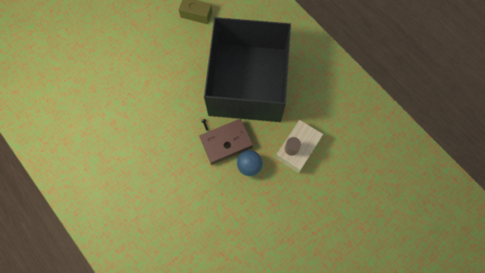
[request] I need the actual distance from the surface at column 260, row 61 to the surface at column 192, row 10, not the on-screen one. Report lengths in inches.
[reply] 8.2
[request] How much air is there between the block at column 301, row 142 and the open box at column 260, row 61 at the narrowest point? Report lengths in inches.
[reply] 1.4
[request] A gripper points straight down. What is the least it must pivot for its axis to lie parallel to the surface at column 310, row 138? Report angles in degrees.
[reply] 90
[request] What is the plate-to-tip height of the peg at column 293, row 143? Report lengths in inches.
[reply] 1.6
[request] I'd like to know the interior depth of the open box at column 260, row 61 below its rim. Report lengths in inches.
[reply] 4.4
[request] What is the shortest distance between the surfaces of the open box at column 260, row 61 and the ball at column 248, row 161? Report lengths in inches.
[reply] 3.2
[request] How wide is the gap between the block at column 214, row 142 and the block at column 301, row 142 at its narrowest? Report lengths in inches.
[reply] 2.2
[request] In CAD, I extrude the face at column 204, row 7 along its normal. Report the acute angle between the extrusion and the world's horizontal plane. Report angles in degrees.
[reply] 90
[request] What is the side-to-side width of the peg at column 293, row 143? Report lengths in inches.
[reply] 1.2
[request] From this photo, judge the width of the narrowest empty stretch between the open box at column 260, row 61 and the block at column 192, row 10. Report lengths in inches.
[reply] 2.3
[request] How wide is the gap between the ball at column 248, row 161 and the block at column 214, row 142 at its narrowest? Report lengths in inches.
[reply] 0.3
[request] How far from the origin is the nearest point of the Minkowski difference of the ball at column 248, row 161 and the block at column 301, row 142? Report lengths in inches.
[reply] 1.3
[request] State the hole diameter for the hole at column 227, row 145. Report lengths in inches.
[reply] 0.7
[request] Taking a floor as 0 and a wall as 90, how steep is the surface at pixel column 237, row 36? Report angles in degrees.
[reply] 90
